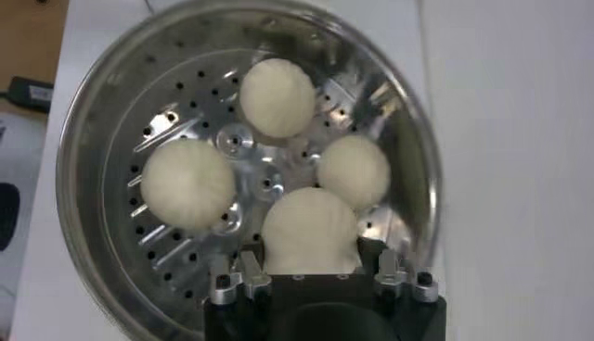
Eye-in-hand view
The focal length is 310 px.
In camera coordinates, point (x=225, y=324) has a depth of 13.1 centimeters.
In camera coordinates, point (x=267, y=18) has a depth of 27.8 centimeters.
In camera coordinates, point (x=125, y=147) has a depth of 26.8 centimeters.
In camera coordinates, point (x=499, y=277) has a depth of 49.3 centimeters.
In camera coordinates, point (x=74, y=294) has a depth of 35.8 centimeters.
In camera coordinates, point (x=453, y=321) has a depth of 48.4 centimeters.
